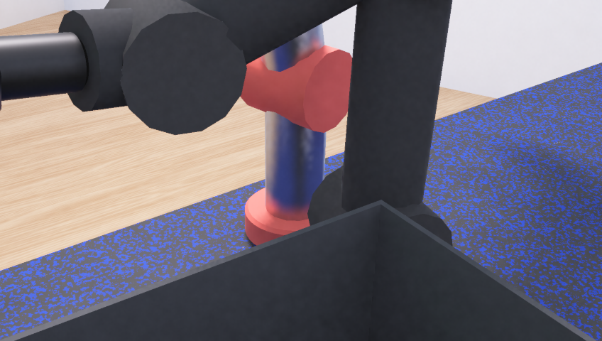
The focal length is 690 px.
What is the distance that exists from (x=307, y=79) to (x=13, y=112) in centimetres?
237.4

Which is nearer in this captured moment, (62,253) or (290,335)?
(290,335)

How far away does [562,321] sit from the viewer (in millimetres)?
365

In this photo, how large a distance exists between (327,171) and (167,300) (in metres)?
0.593

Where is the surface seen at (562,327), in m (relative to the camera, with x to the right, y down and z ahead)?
(0.138, 0.083, 0.363)

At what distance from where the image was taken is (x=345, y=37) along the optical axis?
323.6 centimetres

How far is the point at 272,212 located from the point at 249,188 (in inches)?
5.19

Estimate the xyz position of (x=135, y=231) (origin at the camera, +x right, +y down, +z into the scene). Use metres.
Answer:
(-0.199, 0.073, 0.824)

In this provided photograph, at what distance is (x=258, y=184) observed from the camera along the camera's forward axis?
0.931 metres

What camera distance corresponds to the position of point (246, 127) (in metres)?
2.674

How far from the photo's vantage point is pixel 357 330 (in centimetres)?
51.1

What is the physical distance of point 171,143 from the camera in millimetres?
2534

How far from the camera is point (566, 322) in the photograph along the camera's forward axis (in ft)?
1.194

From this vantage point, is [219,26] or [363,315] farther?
[363,315]

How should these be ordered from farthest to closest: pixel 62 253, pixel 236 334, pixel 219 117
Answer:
pixel 62 253, pixel 219 117, pixel 236 334

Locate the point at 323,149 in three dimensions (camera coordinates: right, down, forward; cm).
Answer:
(2.5, -2.3, 76.8)

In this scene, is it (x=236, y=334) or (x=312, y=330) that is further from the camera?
(x=312, y=330)

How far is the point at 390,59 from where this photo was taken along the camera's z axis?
488 mm

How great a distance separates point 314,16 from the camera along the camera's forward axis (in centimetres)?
47.7

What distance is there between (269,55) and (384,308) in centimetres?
30.9

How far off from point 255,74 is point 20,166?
1872 millimetres

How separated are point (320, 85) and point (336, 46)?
2635 millimetres

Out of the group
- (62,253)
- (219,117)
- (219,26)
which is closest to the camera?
(219,26)
